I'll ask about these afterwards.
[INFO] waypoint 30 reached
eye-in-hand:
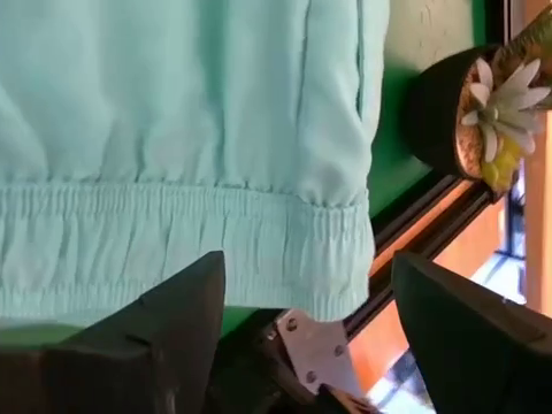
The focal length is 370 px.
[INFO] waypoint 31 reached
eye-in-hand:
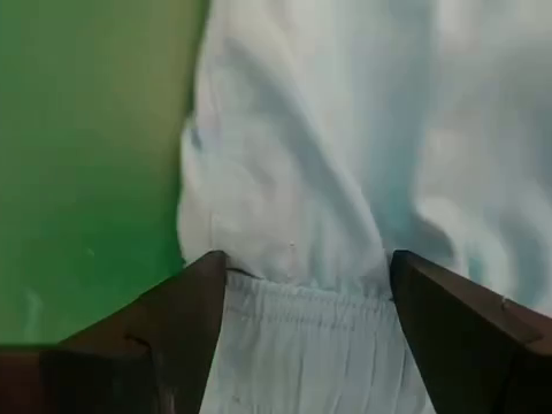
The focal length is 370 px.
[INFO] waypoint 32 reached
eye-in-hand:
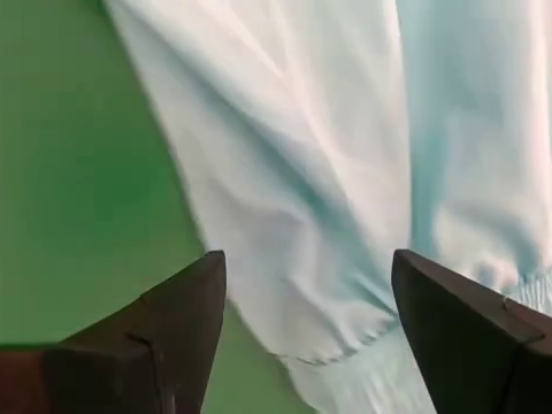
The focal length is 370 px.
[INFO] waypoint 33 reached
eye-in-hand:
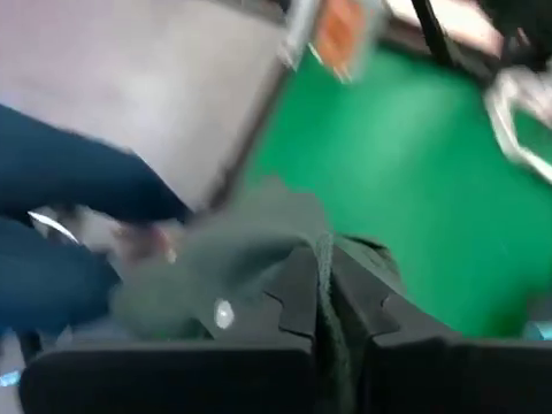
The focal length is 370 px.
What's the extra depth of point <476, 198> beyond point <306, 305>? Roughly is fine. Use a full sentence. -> With point <306, 305> set to zero depth, point <476, 198> sits at 48 cm.
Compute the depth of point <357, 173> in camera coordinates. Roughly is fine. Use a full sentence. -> Measured from the camera, point <357, 173> is 54 cm away.
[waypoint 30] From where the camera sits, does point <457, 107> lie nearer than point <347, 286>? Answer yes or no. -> No.
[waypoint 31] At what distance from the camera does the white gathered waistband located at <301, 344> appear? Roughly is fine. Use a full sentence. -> The white gathered waistband located at <301, 344> appears at a camera distance of 11 cm.
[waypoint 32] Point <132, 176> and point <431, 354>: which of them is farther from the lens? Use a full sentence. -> Of point <132, 176> and point <431, 354>, the more distant from the viewpoint is point <132, 176>.
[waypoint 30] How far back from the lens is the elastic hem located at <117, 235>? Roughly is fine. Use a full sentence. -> The z-distance from the camera to the elastic hem located at <117, 235> is 18 cm.
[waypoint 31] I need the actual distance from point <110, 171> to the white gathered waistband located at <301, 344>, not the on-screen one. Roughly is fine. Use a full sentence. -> The direct distance between point <110, 171> and the white gathered waistband located at <301, 344> works out to 8 cm.
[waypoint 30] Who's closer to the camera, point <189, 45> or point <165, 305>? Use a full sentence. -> Of point <189, 45> and point <165, 305>, the lower depth value goes to point <165, 305>.
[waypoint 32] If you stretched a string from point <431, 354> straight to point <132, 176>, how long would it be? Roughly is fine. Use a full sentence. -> Measured point to point, point <431, 354> and point <132, 176> are 12 cm apart.
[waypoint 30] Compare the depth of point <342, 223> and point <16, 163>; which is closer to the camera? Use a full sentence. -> From the camera's viewpoint, the closer of point <342, 223> and point <16, 163> is point <16, 163>.
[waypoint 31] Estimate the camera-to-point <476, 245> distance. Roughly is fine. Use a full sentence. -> The depth of point <476, 245> is 11 cm.
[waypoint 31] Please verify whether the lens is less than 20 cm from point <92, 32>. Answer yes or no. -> Yes.
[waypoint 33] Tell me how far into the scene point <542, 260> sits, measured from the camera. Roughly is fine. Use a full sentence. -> Relative to the camera, point <542, 260> sits at a depth of 52 cm.
